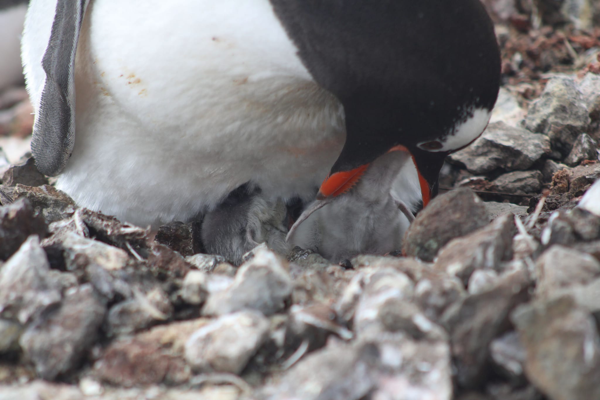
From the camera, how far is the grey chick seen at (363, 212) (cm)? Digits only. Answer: 64.1
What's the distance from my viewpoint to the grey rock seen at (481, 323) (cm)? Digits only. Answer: 42.0
